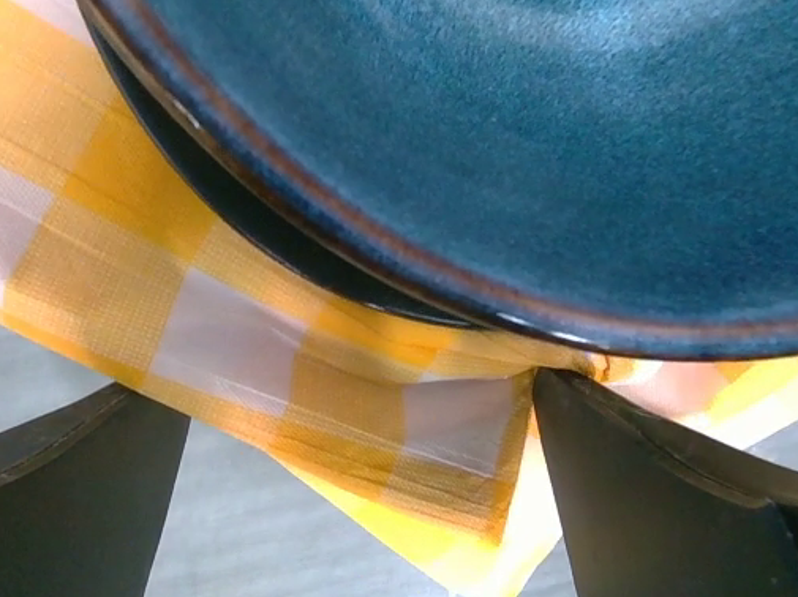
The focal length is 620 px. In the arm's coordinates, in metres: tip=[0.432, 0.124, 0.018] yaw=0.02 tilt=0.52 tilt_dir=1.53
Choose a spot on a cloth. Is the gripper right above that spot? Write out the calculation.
Cloth: at (19, 193)
Where the gripper would land: (360, 373)
Offset right in the picture: about -0.071 m
Offset up in the picture: about 0.044 m
Picture right, in the arm's axes = (cos(yaw), sin(yaw)) = (cos(0.02), sin(0.02)) = (1.000, 0.020)
Picture up, in the arm's axes = (-sin(yaw), cos(yaw)) = (-0.020, 1.000)
Move = offset right * picture right + offset up * picture up = -0.071 * (1.000, 0.020) + 0.044 * (-0.020, 1.000) = (-0.072, 0.043) m
Target = tip + move = (0.432, 0.124) + (-0.072, 0.043) = (0.360, 0.167) m
Length of the move = sqrt((-0.072)^2 + 0.043^2) = 0.084 m
Lined up (within 0.02 m)? 0.084 >= 0.02, so no
